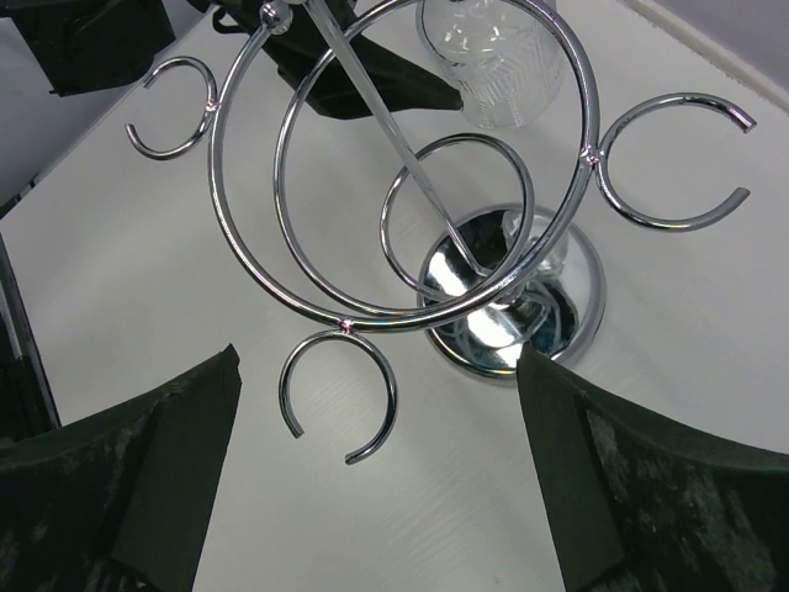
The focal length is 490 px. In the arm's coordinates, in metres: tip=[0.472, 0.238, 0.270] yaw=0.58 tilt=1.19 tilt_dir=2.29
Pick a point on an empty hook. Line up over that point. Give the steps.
Empty hook: pixel (339, 395)
Spot straight below the gripper: (494, 412)
Offset right in the image ≈ -0.133 m
Offset up in the image ≈ 0.019 m
Image right, in the arm's axes = (cos(yaw), sin(yaw)) = (cos(0.58), sin(0.58)) = (0.836, 0.548)
Image up, in the arm's axes = (-sin(yaw), cos(yaw)) = (-0.548, 0.836)
Move = offset right · image right + offset up · image up = -0.133 · (0.836, 0.548) + 0.019 · (-0.548, 0.836) = (-0.122, -0.057) m
New position = tip + move = (0.472, 0.238) + (-0.122, -0.057) = (0.350, 0.181) m
Distance to move = √((-0.122)² + (-0.057)²) = 0.135 m
Lined up already (within 0.02 m)? 0.135 ≥ 0.02, so no
